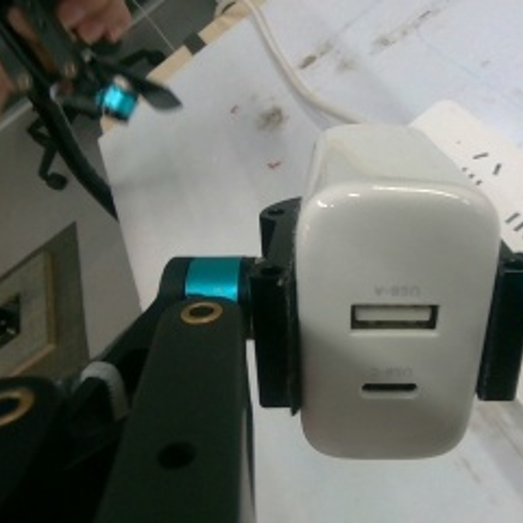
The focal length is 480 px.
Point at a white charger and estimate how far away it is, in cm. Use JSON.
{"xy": [397, 223], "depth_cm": 7.6}
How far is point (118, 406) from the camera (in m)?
0.07
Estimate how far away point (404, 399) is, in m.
0.09
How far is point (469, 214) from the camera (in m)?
0.08
